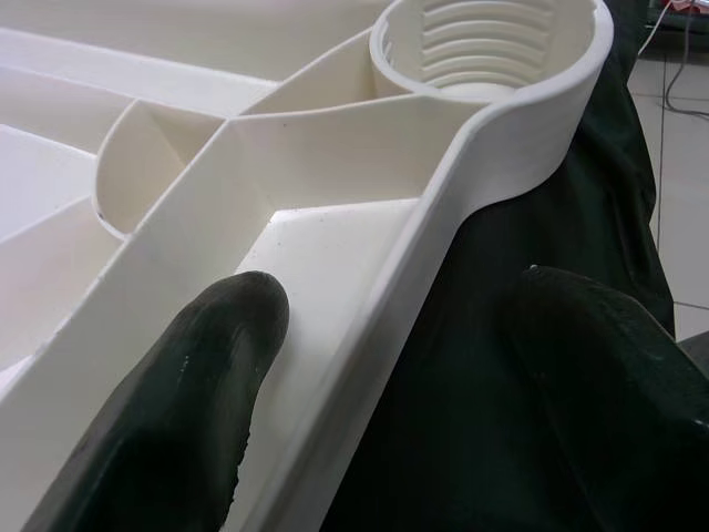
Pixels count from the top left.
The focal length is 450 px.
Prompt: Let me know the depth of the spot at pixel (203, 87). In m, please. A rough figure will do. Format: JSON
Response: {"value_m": 0.17}

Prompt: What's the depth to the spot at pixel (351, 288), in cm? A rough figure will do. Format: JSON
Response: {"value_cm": 11}

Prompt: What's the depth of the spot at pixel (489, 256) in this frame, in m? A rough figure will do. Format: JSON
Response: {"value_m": 0.12}

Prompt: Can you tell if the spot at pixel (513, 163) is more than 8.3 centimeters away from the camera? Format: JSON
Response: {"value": true}

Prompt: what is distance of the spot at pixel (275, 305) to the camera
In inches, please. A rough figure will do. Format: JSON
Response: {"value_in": 3}

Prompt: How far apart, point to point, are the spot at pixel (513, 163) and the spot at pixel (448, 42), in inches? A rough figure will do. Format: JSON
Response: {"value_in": 2}

